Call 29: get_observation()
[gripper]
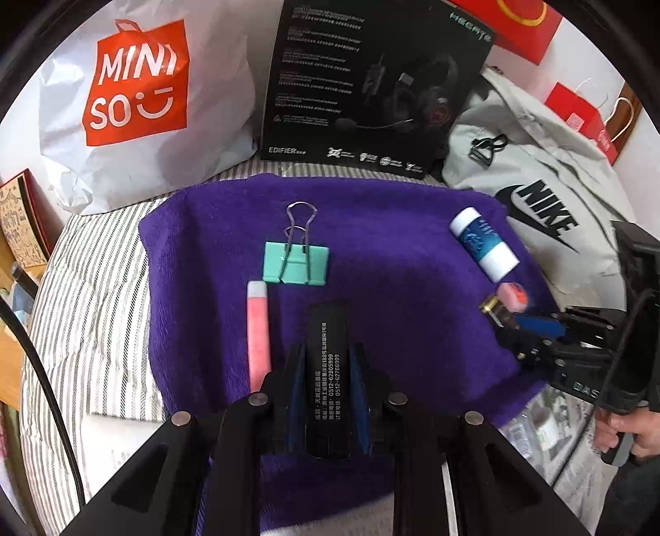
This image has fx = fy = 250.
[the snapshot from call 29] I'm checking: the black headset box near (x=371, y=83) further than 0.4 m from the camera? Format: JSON {"result": false}
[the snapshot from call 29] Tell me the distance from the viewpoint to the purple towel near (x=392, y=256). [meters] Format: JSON {"result_m": 0.203}
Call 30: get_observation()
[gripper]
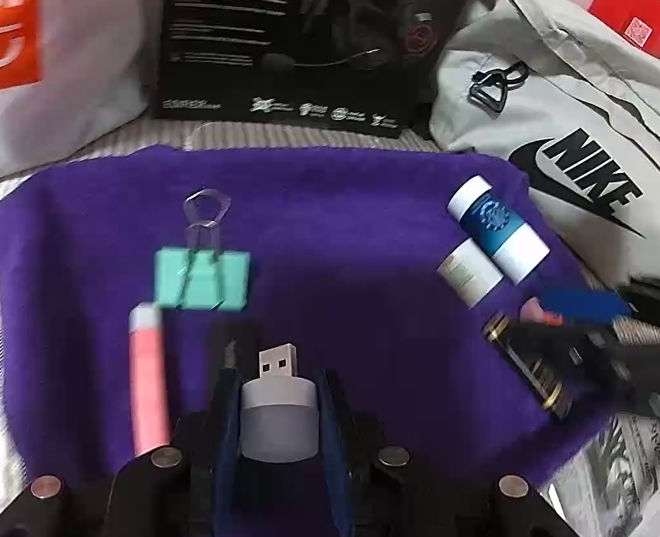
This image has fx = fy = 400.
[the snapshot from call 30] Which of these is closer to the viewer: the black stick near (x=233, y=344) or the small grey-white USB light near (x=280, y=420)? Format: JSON {"result": "small grey-white USB light"}
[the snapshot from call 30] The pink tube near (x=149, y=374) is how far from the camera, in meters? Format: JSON {"result_m": 0.139}
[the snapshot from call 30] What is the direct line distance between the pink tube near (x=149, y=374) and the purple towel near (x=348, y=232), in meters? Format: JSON {"result_m": 0.144}
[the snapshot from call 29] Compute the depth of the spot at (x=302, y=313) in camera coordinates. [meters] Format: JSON {"result_m": 0.160}
